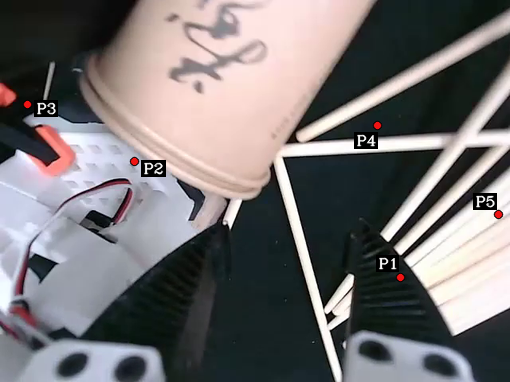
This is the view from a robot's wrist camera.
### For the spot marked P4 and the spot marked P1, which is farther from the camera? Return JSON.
{"answer": "spot marked P4"}

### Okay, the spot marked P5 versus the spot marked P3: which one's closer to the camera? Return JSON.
{"answer": "spot marked P3"}

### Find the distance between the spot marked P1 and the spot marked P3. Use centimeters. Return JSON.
{"answer_cm": 16}

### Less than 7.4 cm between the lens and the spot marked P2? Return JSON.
{"answer": false}

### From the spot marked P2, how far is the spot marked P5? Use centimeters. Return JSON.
{"answer_cm": 18}

